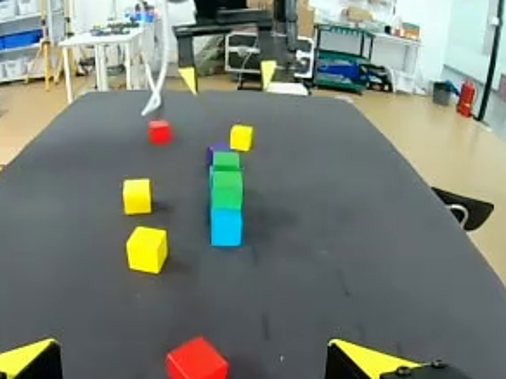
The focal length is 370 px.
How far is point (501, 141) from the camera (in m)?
3.031
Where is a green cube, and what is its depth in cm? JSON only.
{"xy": [224, 179], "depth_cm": 37.9}
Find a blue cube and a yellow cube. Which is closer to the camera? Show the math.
Blue cube: pixel (224, 220), depth ≈ 37.1 cm
Yellow cube: pixel (148, 246), depth ≈ 33.2 cm
Depths: 33.2 < 37.1
Answer: yellow cube
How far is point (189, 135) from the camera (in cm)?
62.4
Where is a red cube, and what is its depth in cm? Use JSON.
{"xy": [198, 367], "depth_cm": 22.7}
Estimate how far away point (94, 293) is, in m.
0.320
